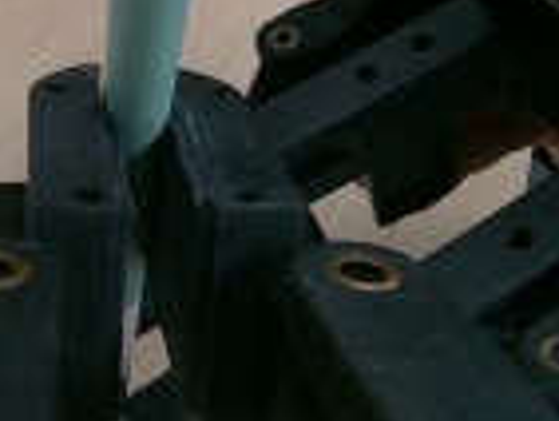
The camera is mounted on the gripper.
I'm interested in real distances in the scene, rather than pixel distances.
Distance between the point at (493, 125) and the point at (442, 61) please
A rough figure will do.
3 cm
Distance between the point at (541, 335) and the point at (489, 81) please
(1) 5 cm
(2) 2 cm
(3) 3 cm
(1)
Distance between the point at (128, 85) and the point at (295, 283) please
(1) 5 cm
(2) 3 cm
(2)
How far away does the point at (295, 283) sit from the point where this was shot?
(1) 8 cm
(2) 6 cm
(1)
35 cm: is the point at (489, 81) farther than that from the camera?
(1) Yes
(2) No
(2)
